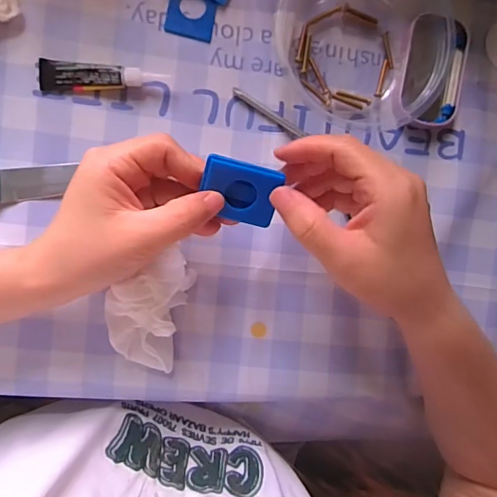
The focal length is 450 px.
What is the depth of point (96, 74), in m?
0.290
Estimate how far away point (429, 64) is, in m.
0.323
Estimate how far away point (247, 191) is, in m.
0.252
